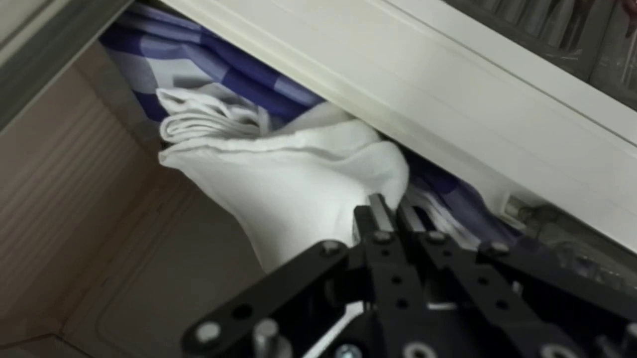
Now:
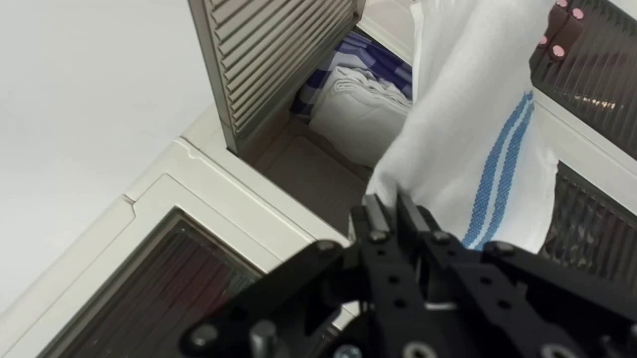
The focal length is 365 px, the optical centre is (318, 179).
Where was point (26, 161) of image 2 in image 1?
out of view
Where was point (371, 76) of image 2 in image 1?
[236, 99]
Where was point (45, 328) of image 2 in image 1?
out of view
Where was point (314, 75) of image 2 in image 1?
[142, 100]
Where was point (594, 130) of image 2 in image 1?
out of view
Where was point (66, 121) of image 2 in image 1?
out of view
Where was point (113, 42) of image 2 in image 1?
out of view
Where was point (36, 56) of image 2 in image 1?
out of view
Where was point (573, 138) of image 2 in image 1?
out of view
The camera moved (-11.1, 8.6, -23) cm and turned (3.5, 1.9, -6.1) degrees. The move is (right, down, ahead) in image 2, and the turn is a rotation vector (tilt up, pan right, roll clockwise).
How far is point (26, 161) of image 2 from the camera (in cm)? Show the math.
In image 1: out of view, so can't triangulate
Estimated depth ~ 35.6 cm
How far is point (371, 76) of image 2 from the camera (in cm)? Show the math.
In image 1: (236, 99)
Lens distortion: small
Without the rotation = (236, 99) rotated by (-3.5, -1.9, 6.1) degrees = (232, 113)
Parallax in x = 232 - 371 = -139 px
Pixels from centre = 232 - 318 = -86 px
Depth = (focal length * move right - pixels from centre * move ahead) / parallax = (365 * (-11.1) - (-86) * (-23)) / (-139) = (-4051.5 - 1978) / (-139) = -6029.5 / (-139) = 43.4 cm
